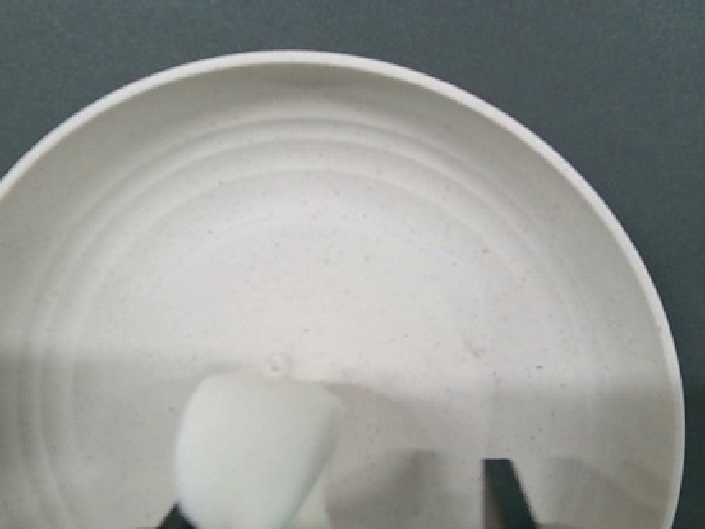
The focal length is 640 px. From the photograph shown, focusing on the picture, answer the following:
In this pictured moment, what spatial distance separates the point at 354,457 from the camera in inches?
7.44

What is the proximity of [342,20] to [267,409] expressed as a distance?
10.8cm

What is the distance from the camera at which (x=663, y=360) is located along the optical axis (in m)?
0.156

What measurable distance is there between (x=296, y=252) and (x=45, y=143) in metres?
0.069

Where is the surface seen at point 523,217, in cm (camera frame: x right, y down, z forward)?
(4.6, -1.3, 17.0)

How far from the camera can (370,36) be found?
179mm

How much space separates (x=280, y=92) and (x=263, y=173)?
2.4cm

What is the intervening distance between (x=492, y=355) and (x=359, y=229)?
53 mm

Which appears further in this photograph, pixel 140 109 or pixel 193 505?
pixel 140 109

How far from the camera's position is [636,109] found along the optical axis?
172 mm

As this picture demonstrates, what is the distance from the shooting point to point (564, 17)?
172 millimetres

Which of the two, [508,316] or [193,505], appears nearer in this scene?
[193,505]

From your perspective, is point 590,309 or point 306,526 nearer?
point 306,526

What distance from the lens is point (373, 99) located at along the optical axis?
162 mm

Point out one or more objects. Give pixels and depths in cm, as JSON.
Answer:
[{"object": "small white smooth bun", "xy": [255, 506], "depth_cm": 12.8}]

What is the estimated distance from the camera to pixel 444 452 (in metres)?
0.186

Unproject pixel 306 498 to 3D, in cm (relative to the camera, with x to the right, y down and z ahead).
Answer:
(-1.0, 5.0, 13.5)

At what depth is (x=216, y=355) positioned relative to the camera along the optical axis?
7.46 inches
